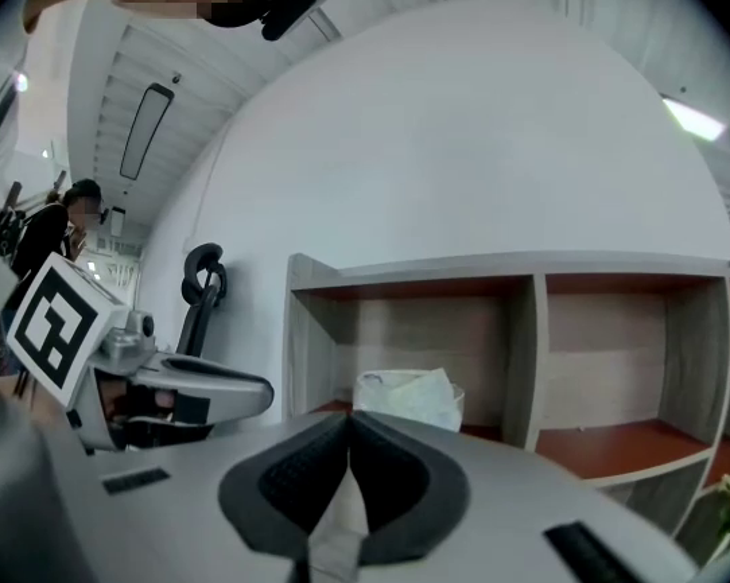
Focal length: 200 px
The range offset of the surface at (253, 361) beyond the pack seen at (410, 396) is 28.2 cm.
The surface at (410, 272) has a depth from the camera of 21.9 cm.
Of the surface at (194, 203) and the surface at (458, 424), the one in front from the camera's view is the surface at (458, 424).
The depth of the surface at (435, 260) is 33.8 cm.
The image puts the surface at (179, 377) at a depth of 9.0 cm.
